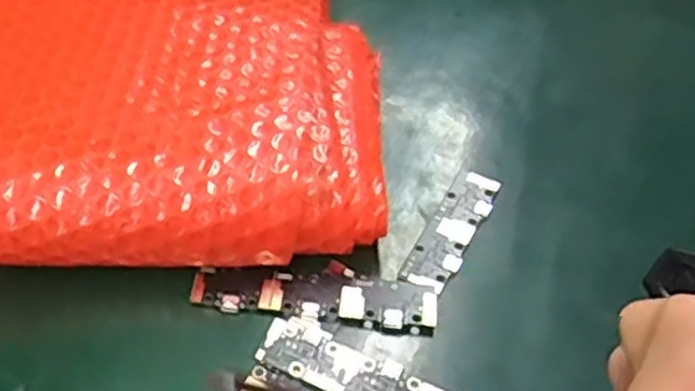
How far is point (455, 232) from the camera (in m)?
0.36
